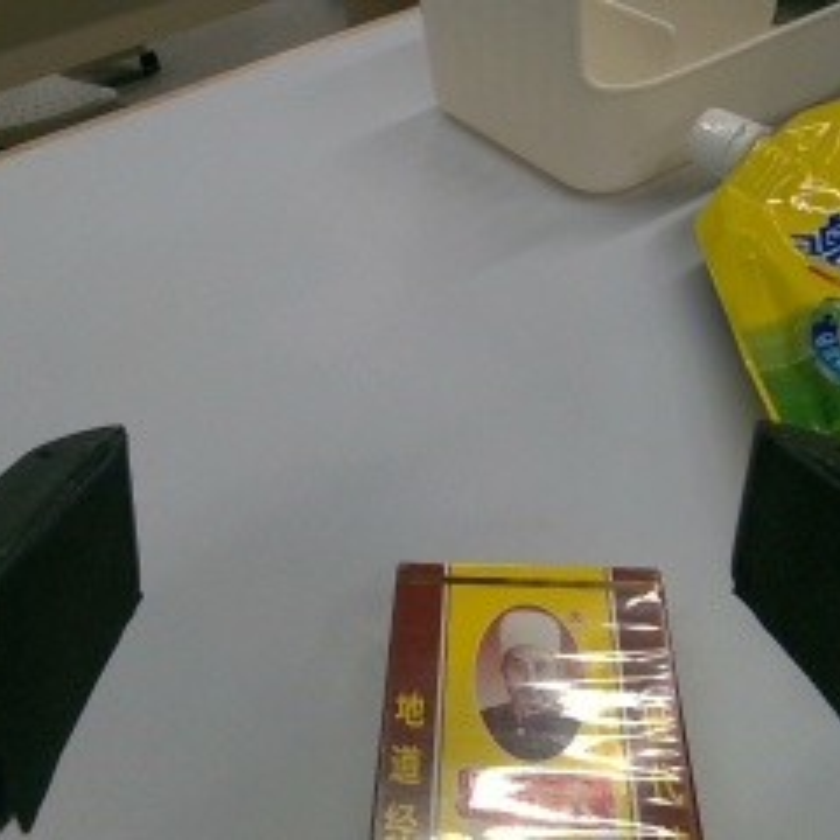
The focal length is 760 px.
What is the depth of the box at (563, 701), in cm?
14.9
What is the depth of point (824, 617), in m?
0.082
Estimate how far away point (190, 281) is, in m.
0.307
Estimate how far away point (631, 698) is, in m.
0.149
